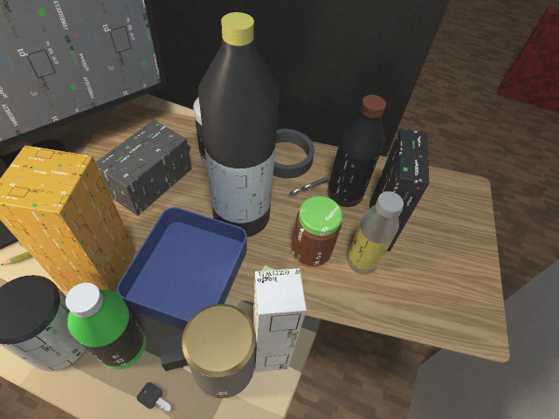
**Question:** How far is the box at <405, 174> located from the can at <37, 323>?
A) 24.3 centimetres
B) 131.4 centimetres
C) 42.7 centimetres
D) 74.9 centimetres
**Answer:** C)

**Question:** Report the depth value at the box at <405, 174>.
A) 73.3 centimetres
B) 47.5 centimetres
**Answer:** B)

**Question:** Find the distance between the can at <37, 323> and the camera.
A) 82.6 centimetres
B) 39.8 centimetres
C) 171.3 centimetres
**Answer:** B)

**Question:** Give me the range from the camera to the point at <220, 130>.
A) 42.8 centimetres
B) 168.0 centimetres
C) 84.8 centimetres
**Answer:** A)

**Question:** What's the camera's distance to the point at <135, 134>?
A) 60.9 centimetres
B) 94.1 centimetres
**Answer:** A)

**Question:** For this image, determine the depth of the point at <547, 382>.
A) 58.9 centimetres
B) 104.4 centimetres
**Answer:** A)

